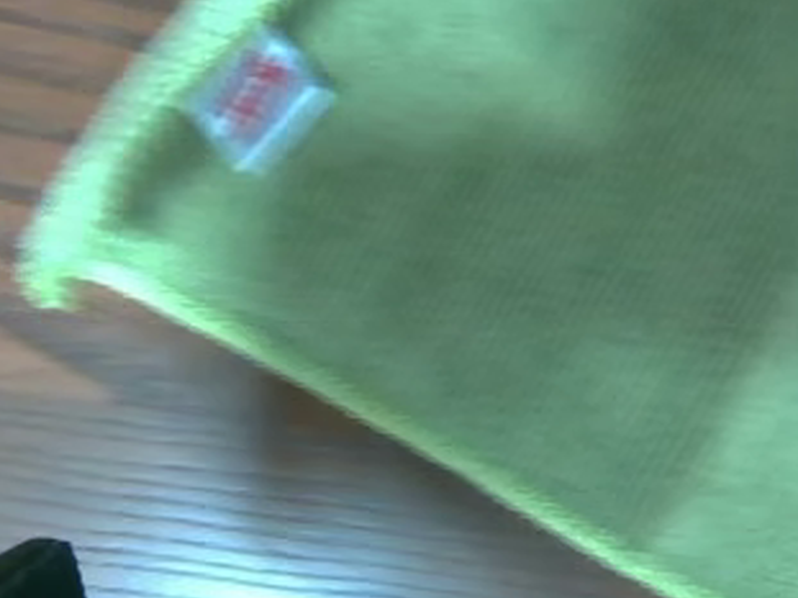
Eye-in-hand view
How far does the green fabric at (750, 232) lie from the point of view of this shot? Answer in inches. 6.1 in
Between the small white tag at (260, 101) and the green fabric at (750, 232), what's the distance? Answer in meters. 0.095 m
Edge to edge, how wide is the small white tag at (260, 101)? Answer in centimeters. 2.3 cm
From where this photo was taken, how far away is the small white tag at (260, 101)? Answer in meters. 0.155 m
